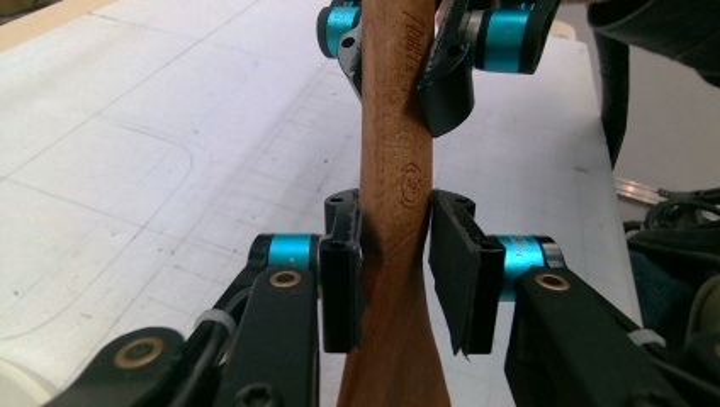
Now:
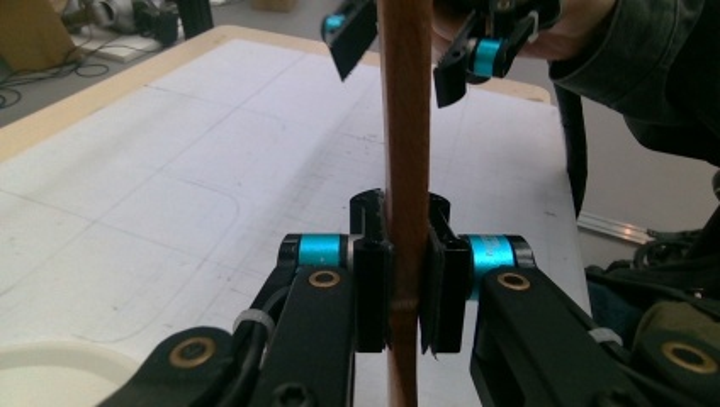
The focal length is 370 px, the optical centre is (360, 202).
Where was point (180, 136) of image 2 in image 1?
[127, 74]
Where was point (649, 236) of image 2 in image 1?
[661, 196]
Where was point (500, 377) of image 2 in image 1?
on the gripper
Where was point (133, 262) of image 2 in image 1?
[48, 230]
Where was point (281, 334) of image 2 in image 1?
on the gripper
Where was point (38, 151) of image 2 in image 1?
out of view
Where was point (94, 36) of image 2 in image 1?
out of view
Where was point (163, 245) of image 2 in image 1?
[91, 208]
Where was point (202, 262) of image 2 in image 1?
[140, 230]
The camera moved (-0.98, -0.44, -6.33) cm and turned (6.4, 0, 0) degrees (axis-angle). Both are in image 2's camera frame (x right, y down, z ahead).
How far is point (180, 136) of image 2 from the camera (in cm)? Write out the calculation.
Match in image 1: (127, 74)
Lens distortion: small
With the camera's turn undone = (127, 74) rotated by (-6.4, 0, 0) degrees = (134, 119)
Parallax in x = 134 - 180 = -46 px
Pixels from centre = 134 - 360 = -226 px
Depth = (focal length * move right - pixels from centre * move ahead) / parallax = (370 * (-0.98) - (-226) * (-6.33)) / (-46) = (-362.6 - 1430.58) / (-46) = -1793.18 / (-46) = 39.0 cm
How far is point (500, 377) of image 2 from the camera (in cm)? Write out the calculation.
Match in image 1: it moves with the camera, so can't triangulate
Depth ≈ 7.2 cm
